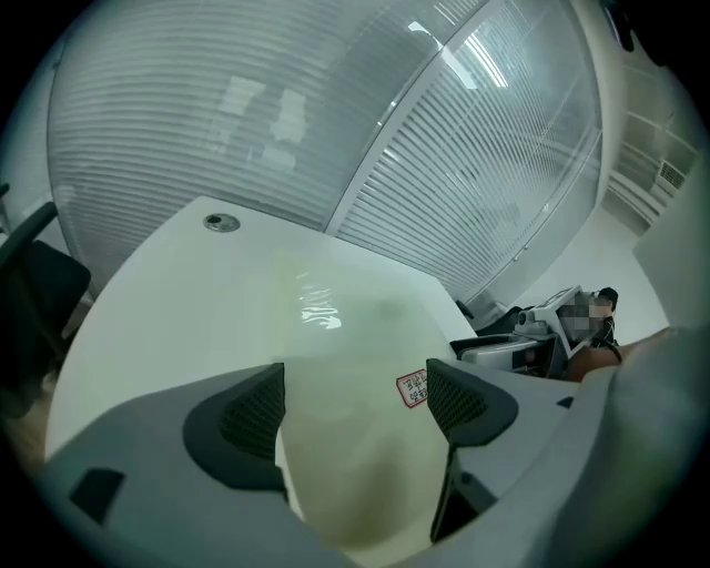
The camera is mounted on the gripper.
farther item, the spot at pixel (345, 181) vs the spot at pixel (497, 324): The spot at pixel (497, 324).
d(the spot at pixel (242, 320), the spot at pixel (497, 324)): 66.2 inches.
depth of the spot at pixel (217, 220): 9.6 inches.
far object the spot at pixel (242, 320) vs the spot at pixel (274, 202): The spot at pixel (274, 202).
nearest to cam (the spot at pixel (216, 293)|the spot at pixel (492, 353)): The spot at pixel (492, 353).
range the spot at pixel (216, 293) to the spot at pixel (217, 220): 6.7 inches.
